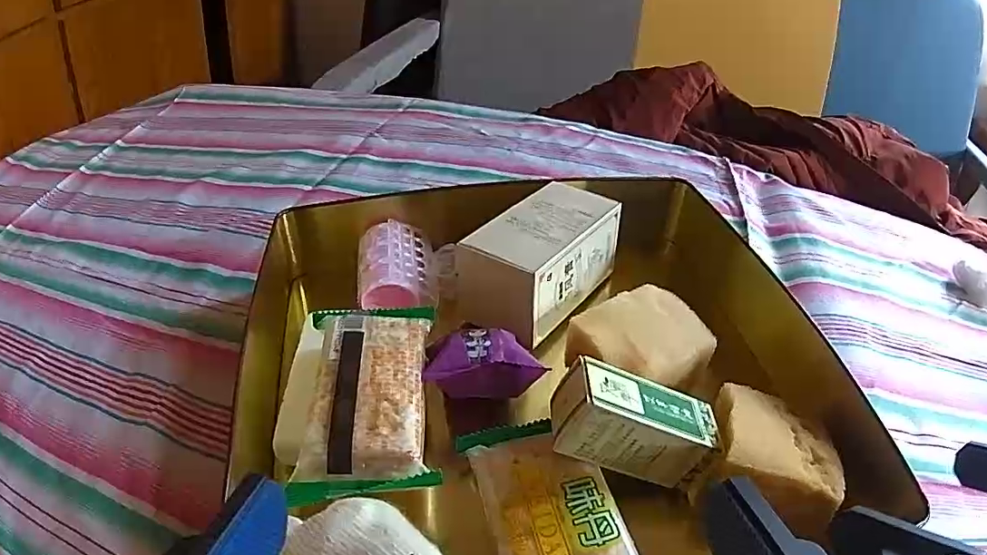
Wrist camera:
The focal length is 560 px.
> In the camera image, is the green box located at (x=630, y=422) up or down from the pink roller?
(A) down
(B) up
(A)
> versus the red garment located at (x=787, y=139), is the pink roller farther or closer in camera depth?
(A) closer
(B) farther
(A)
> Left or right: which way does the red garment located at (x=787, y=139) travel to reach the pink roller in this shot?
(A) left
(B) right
(A)
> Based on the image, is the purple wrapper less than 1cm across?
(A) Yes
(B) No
(B)
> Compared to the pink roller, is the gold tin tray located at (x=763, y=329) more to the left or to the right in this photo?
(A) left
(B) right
(B)
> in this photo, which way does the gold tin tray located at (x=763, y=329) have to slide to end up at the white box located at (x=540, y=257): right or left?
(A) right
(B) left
(B)
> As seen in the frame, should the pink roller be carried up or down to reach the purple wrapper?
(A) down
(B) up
(A)
